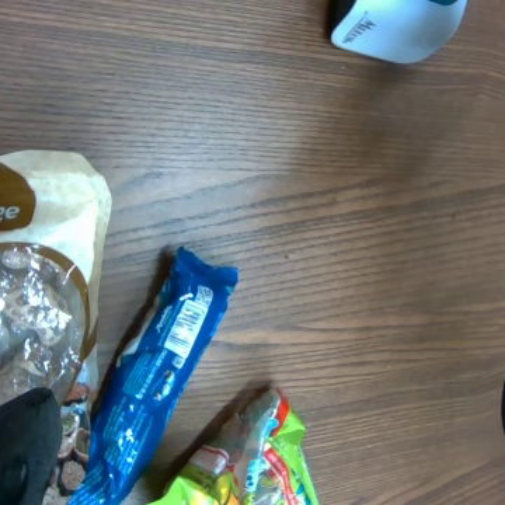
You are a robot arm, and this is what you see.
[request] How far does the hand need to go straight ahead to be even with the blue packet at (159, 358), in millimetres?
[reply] Something like 163 millimetres.
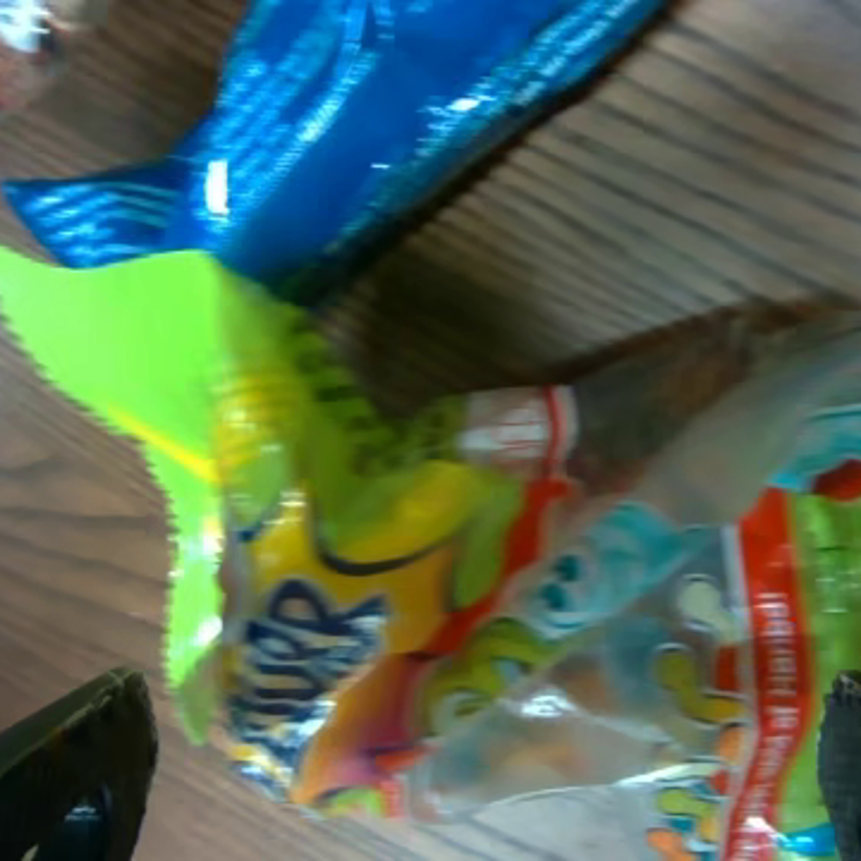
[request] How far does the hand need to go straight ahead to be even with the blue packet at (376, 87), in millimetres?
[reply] Something like 49 millimetres.
